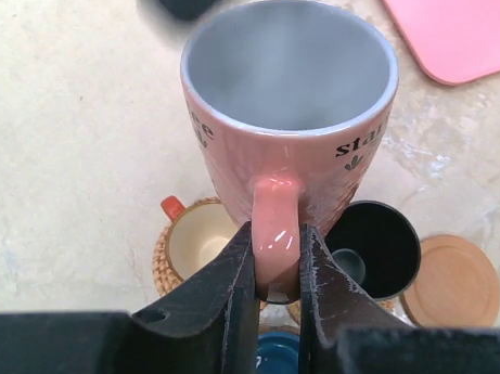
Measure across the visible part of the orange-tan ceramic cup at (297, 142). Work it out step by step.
Physical size ≈ 6.1 cm
Edges: (209, 173), (389, 110)
Size in the image = √((389 − 209)² + (173 − 110)²) = 191 px
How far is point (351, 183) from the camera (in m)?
0.14
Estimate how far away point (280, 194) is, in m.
0.12
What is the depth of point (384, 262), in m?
0.32
